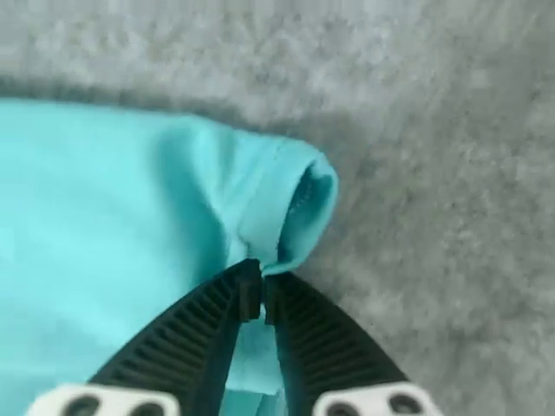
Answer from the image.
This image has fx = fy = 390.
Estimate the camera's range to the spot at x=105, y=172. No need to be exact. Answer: 114 mm
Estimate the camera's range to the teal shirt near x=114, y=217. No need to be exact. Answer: 119 mm
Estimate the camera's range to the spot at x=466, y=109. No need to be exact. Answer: 113 mm
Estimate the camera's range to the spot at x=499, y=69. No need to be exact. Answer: 110 mm
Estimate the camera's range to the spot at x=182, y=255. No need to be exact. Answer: 123 mm
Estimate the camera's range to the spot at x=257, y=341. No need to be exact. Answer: 126 mm
